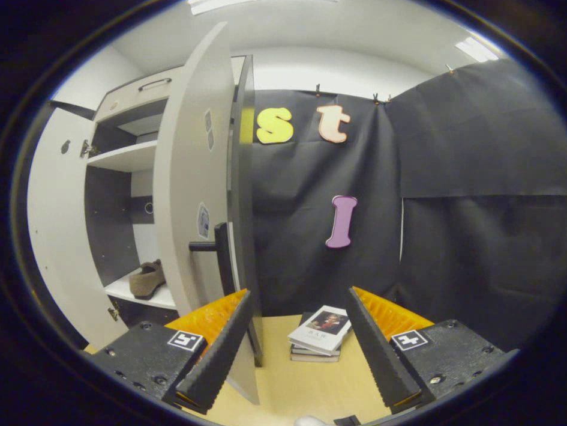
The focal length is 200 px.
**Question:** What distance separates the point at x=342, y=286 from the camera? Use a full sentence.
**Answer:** As far as I can tell, the point at x=342, y=286 is 37.8 inches from the camera.

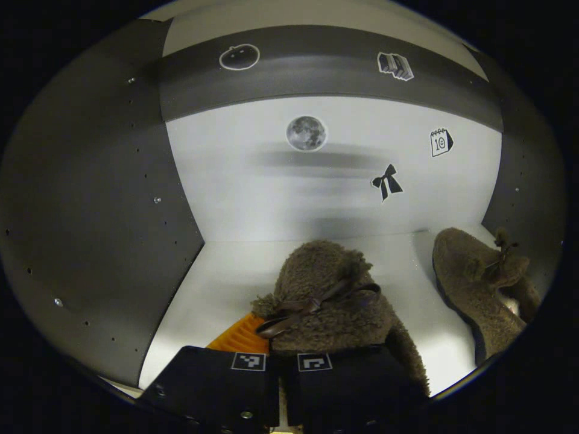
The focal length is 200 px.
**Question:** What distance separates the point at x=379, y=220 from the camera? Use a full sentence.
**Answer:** As far as I can tell, the point at x=379, y=220 is 9.2 inches from the camera.

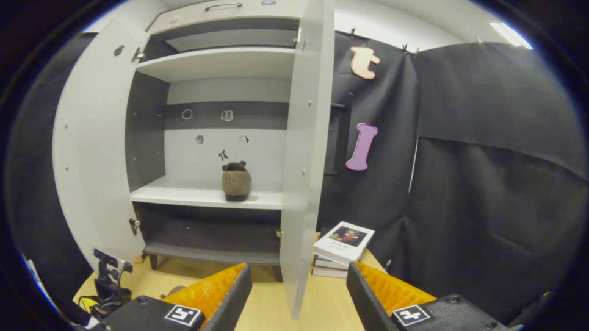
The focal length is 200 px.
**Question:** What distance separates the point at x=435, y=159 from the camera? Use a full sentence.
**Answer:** As far as I can tell, the point at x=435, y=159 is 34.8 inches from the camera.

